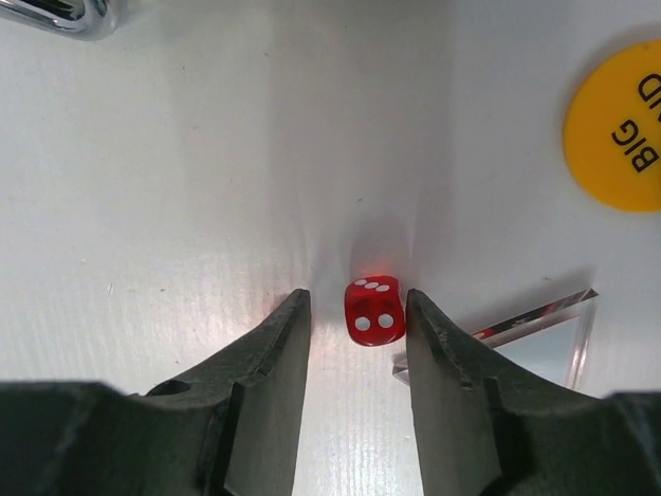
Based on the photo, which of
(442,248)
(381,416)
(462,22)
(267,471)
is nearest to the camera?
(267,471)

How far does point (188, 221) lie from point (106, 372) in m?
0.07

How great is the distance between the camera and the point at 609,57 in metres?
0.12

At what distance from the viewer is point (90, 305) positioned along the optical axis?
17.3 centimetres

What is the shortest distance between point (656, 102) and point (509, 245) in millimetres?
57

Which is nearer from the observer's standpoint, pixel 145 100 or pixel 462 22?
pixel 462 22

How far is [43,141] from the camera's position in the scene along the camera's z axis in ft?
0.52

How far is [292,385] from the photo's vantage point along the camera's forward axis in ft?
0.34

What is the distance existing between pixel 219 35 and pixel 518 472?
0.14 meters

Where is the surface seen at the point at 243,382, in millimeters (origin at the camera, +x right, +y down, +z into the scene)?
(-14, 22, 76)

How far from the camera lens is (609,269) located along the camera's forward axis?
13.9 centimetres

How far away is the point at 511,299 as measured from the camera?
5.79 inches

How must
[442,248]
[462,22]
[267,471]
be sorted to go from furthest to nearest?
[442,248] > [462,22] > [267,471]

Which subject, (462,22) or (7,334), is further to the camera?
(7,334)

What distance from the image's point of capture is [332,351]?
164mm

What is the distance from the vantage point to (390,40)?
0.13m

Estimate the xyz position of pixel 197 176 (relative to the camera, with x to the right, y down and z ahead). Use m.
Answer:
(-0.043, -0.024, 0.152)

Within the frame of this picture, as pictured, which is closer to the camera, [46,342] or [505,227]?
[505,227]

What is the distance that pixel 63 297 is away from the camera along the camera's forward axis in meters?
0.17

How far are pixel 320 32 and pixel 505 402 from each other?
114 mm

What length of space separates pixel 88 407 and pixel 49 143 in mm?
152

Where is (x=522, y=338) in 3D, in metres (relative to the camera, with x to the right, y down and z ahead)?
(0.066, 0.031, 0.150)

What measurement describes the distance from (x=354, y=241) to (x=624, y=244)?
8.5cm
